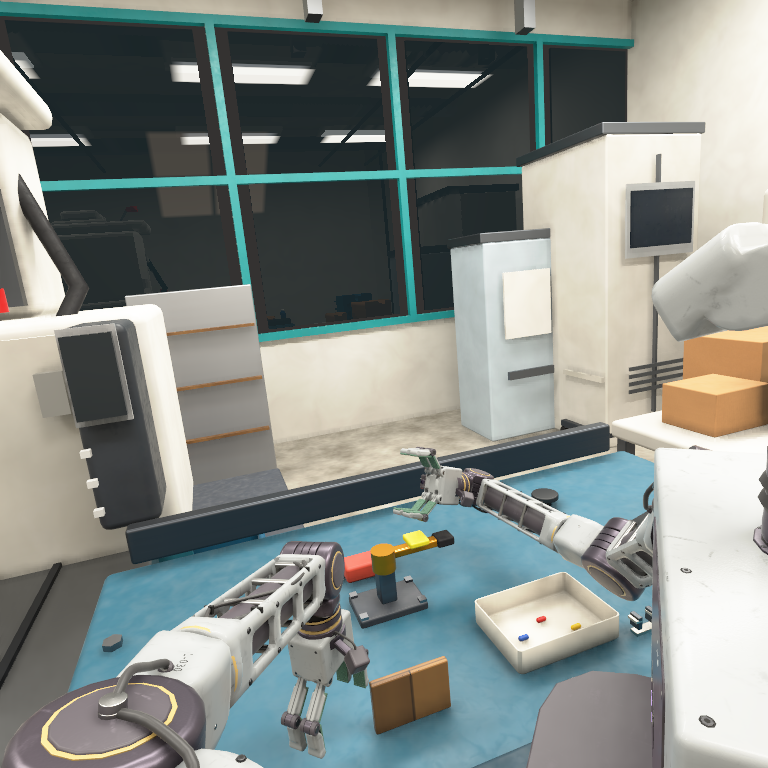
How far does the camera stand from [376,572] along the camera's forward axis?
1.080m

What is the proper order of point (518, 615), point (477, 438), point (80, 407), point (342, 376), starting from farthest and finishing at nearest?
1. point (342, 376)
2. point (477, 438)
3. point (80, 407)
4. point (518, 615)

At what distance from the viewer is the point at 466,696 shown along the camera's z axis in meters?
0.863

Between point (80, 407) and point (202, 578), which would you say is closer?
point (202, 578)

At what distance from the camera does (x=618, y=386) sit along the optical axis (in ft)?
13.320

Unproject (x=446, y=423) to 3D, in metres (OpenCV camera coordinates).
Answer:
(0.631, 0.399, 5.211)

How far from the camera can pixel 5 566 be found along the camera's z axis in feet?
5.695

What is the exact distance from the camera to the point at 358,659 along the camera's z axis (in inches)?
25.90

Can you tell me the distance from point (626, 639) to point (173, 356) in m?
3.435

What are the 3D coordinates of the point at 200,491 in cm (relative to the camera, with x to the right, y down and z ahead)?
(-123.8, 72.5, 348.5)

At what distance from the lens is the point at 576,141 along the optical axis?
3874mm

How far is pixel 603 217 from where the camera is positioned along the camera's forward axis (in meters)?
3.778

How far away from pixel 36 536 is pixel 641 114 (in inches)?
257.38

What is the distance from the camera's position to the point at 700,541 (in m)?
0.331

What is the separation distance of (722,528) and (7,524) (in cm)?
205.0

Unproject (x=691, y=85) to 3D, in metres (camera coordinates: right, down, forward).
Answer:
(2.997, -2.909, 5.033)

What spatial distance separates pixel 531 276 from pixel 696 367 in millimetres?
1945

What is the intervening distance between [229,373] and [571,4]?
511.2 centimetres

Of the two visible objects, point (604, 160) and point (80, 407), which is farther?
point (604, 160)

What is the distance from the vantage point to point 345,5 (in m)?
4.597

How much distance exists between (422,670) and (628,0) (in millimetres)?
7006

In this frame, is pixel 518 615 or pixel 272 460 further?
pixel 272 460

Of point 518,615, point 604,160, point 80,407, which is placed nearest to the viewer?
point 518,615
